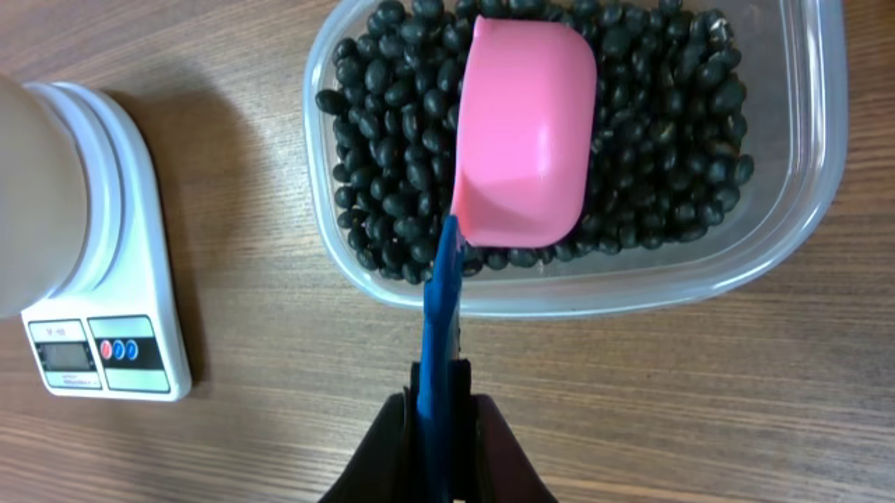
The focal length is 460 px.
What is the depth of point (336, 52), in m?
0.159
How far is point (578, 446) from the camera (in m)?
0.216
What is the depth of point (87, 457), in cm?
36.9
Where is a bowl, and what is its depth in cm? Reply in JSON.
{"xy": [790, 30], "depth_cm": 11.7}
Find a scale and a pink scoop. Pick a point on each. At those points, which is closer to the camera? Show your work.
Scale: pixel (104, 327), depth ≈ 30.7 cm
Pink scoop: pixel (529, 78), depth ≈ 12.4 cm
Depths: 12.4 < 30.7
Answer: pink scoop
